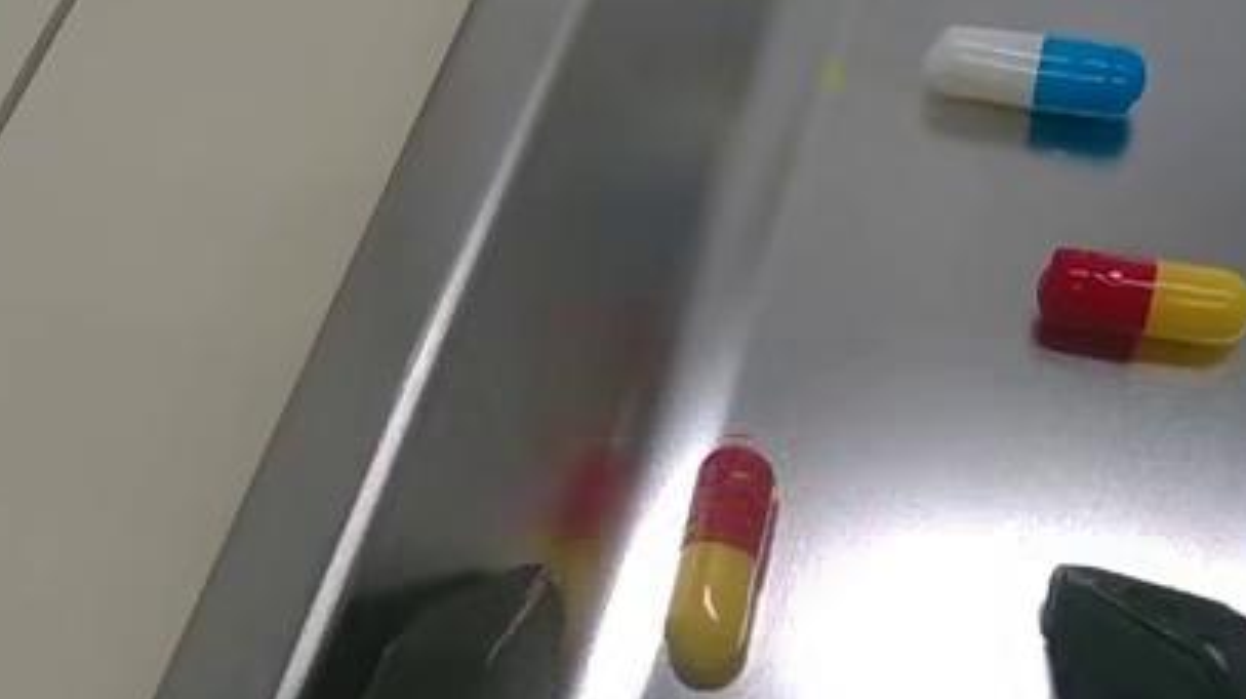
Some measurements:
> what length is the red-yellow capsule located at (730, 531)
about 2.3 cm
